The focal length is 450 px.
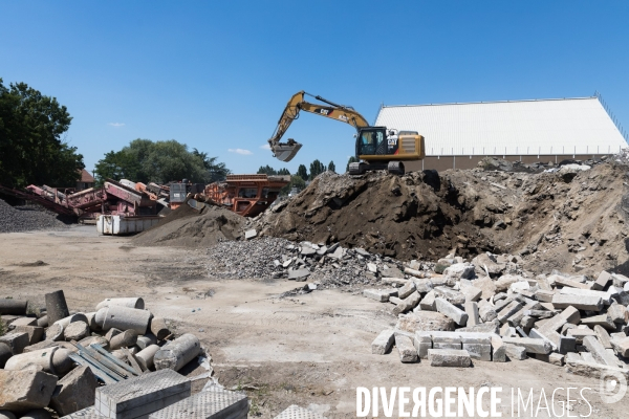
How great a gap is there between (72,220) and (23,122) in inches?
440

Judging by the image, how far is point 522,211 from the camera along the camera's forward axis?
57.6ft

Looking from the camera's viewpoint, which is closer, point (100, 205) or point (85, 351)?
point (85, 351)

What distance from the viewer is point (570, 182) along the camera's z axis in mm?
17109

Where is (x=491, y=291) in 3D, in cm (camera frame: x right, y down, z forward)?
(349, 163, 894)

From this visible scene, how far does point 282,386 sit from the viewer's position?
5.65 m

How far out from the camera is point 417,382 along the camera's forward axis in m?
5.65

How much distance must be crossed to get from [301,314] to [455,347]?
3.33m

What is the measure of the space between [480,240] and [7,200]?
28.7m

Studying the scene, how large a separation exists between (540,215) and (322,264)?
9.15 m

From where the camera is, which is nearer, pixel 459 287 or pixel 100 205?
pixel 459 287

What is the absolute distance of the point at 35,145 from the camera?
34531 mm

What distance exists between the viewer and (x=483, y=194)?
19.0 meters

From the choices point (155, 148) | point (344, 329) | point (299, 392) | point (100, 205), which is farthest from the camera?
point (155, 148)

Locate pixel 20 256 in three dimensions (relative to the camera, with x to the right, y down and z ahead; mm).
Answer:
(-9819, 1558, 15102)

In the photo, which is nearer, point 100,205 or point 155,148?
point 100,205

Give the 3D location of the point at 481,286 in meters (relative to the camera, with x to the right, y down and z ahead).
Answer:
(3.43, 1.58, 9.27)

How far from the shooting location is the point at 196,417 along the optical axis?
3.28m

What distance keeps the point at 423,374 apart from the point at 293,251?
8.25 meters

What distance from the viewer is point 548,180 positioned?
59.1ft

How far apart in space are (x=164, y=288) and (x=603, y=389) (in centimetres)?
921

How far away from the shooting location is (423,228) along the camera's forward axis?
49.4ft

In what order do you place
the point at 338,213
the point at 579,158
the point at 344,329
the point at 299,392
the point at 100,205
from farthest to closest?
the point at 579,158 > the point at 100,205 > the point at 338,213 > the point at 344,329 > the point at 299,392
